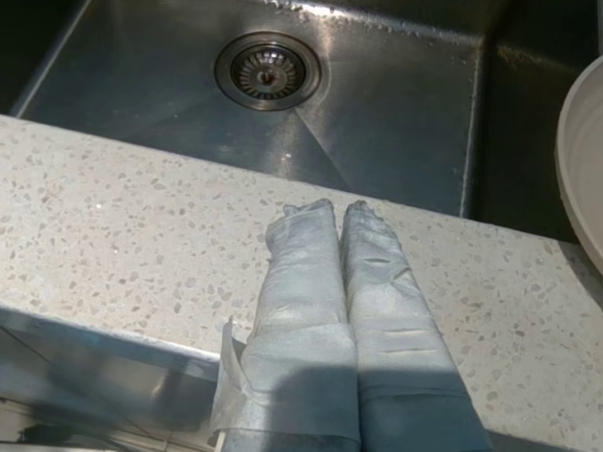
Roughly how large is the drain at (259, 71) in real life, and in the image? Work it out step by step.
Real span ≈ 11.8 cm
Endpoints: (215, 71), (320, 71)
Span in the image = 320 - 215 = 105 px
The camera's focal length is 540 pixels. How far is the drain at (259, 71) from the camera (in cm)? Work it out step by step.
Depth = focal length × real span / span in the image = 540 × 11.8 / 105 = 60.7 cm
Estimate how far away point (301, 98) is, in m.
0.58
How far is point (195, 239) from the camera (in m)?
0.27
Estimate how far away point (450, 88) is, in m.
0.59
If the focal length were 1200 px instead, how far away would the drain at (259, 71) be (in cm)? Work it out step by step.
Depth = focal length × real span / span in the image = 1200 × 11.8 / 105 = 134.9 cm
